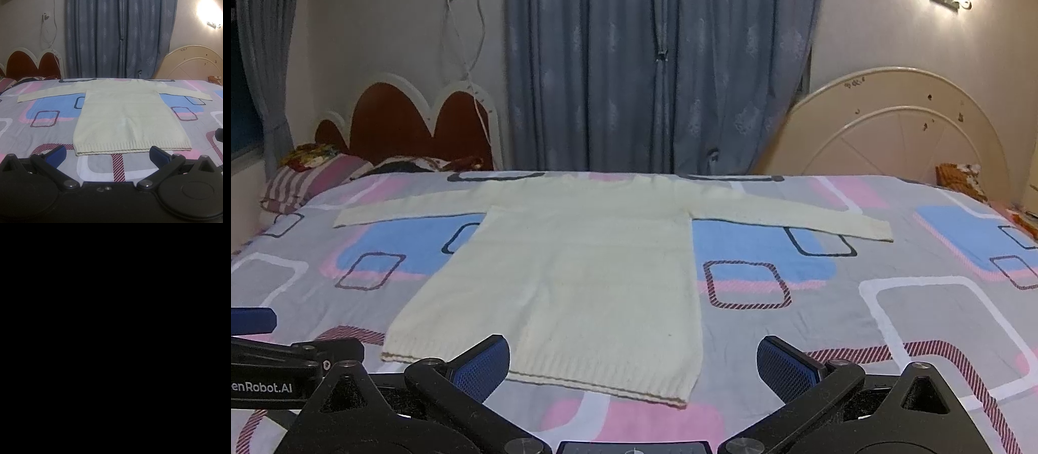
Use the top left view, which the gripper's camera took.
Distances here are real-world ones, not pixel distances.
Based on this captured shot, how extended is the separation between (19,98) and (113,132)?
56.1 cm

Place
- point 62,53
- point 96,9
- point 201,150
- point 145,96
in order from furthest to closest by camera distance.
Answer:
point 62,53 → point 96,9 → point 145,96 → point 201,150

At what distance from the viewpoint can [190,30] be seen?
4.302ft

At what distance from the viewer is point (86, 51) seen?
4.695 ft

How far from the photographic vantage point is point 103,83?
0.76m

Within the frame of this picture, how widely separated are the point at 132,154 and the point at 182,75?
1.80 m

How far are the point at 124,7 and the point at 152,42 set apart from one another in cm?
57.2

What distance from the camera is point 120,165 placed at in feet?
1.03

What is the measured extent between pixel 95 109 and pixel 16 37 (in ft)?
6.02

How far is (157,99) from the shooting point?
603 mm

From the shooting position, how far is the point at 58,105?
0.55m

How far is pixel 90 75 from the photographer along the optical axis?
1.58 meters

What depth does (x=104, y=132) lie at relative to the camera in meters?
0.42

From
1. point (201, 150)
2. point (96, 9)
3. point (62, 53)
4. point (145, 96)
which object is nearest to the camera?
point (201, 150)

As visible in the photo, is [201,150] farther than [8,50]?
No

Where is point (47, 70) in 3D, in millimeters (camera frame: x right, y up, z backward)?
(-841, 558, -1506)

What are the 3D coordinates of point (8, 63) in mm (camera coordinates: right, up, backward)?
(-1524, 753, -1351)

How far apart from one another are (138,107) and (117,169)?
0.30 metres

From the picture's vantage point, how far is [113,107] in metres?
0.54

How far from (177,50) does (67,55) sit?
1.48 meters

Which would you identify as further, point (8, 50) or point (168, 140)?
point (8, 50)

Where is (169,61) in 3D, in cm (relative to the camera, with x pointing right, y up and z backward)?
(79.7, 70.7, -156.3)

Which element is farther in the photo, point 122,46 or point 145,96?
point 122,46
